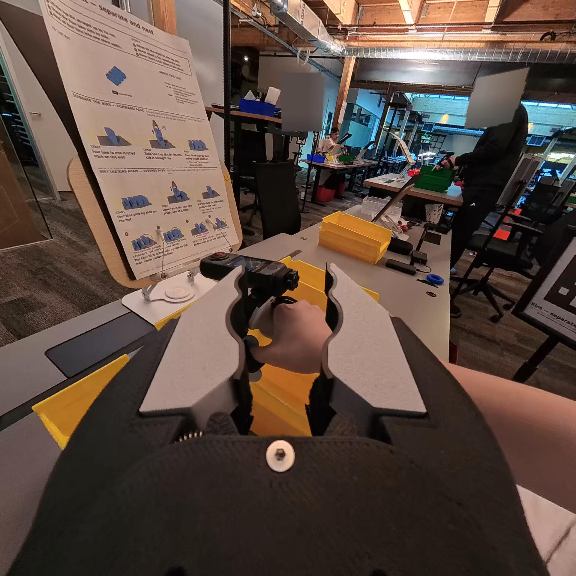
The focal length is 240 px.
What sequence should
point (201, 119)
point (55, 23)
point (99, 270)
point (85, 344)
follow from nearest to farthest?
1. point (55, 23)
2. point (85, 344)
3. point (201, 119)
4. point (99, 270)

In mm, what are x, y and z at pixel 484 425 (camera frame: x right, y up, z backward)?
(48, -34, -59)

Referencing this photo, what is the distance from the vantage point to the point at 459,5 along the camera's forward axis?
13.683 ft

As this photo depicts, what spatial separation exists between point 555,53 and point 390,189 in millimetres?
4813

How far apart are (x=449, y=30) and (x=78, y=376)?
6.786m

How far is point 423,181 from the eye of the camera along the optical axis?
2058mm

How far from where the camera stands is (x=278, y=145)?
167.40 inches

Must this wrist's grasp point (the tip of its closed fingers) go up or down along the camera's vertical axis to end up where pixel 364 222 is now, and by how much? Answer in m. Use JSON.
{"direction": "up", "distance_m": 0.310}

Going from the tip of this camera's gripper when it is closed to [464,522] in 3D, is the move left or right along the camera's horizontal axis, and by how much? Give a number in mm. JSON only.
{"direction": "right", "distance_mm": 31}

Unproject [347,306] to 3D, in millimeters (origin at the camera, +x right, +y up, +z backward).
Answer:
(24, -7, -99)

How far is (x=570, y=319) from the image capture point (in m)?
0.699

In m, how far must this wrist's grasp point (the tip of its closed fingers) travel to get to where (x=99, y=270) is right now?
2.323

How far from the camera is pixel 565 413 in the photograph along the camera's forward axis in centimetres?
19.2

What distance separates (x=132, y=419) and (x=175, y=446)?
0.057 ft

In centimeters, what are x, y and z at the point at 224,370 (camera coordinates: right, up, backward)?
(-1.9, -2.5, -7.3)

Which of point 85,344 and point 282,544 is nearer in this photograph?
point 282,544

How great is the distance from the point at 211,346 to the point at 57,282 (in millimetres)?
2311

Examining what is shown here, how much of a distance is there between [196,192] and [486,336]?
230.9 centimetres

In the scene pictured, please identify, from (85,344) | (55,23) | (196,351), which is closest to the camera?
(196,351)

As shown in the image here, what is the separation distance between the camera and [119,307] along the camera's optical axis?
1.911 feet

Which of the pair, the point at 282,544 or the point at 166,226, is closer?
the point at 282,544

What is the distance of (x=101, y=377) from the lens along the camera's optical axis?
0.335 m

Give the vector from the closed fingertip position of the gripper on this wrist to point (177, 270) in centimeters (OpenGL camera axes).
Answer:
(-22.8, 2.2, -34.8)

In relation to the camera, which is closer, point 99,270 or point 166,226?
point 166,226

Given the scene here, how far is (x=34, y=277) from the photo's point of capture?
1729mm

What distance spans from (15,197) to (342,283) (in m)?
2.917

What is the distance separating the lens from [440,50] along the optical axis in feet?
14.231
